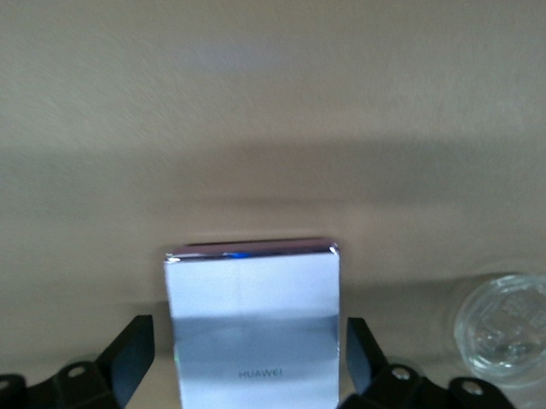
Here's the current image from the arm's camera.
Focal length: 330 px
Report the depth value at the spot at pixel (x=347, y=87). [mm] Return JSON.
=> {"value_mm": 147}
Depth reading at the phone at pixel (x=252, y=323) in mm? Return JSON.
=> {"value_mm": 153}
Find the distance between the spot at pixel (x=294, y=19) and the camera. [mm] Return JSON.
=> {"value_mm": 142}
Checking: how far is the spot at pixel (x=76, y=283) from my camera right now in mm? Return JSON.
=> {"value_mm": 160}
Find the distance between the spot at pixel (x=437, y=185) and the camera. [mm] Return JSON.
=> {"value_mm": 157}
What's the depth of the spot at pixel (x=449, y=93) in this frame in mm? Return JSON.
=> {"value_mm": 149}
